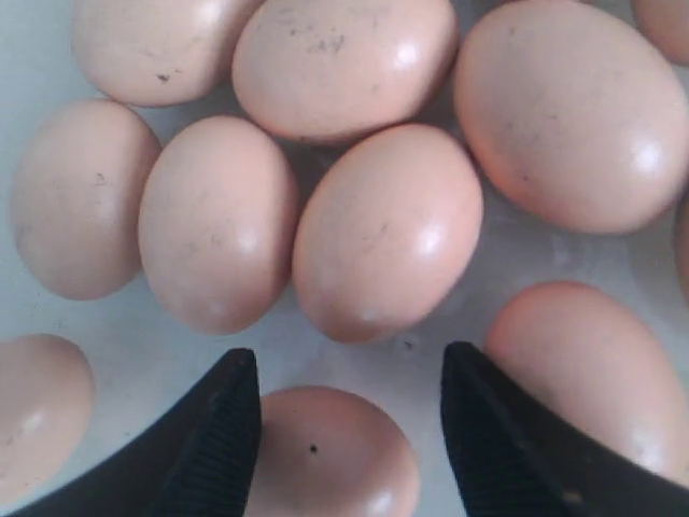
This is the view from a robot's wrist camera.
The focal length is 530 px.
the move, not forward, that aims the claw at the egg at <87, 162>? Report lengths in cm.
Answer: 6.7 to the left, 4.3 up
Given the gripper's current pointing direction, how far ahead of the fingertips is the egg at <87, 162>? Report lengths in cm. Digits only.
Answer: 3.7
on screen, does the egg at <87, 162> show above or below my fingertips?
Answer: above
